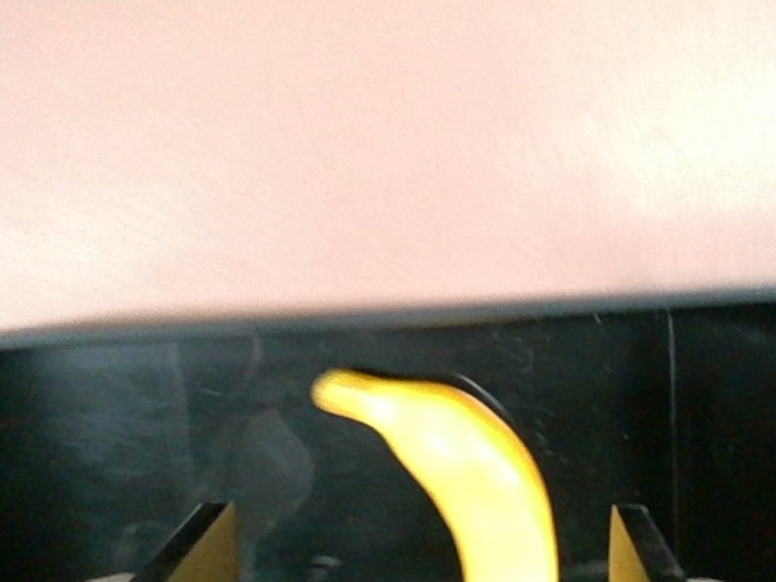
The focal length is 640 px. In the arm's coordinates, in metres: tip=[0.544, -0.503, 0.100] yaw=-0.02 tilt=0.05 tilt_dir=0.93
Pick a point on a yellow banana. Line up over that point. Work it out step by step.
Yellow banana: at (453, 444)
Going straight down, the gripper lands at: (432, 462)
Error right in the picture ≈ 0.008 m
Error up in the picture ≈ 0.006 m
Picture right, in the arm's axes = (cos(yaw), sin(yaw)) = (cos(-0.02), sin(-0.02)) = (1.000, -0.020)
Picture up, in the arm's axes = (-sin(yaw), cos(yaw)) = (0.020, 1.000)
Move = error right * picture right + error up * picture up = 0.008 * (1.000, -0.020) + 0.006 * (0.020, 1.000) = (0.008, 0.006) m
Target = tip + move = (0.544, -0.503) + (0.008, 0.006) = (0.552, -0.497) m
Length of the move = sqrt(0.008^2 + 0.006^2) = 0.010 m
Lined up to begin with (within 0.02 m)? 0.010 < 0.02, so yes
